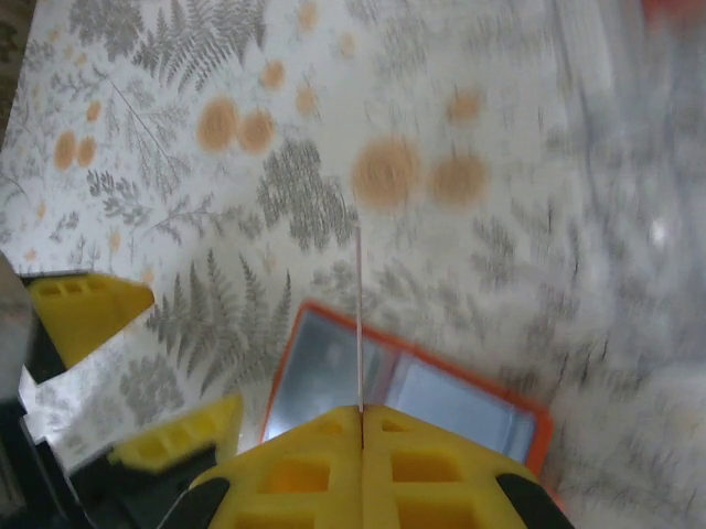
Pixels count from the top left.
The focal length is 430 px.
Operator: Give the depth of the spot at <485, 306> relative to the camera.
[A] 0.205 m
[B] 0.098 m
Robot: A
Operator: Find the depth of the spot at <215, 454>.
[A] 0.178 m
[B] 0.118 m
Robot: A
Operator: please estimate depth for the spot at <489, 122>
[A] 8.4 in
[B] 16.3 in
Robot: A
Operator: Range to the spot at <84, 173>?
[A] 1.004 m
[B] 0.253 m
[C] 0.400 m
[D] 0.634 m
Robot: C
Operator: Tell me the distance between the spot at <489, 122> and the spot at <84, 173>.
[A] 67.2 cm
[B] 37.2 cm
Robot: B
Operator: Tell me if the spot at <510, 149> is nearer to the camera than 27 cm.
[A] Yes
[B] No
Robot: A
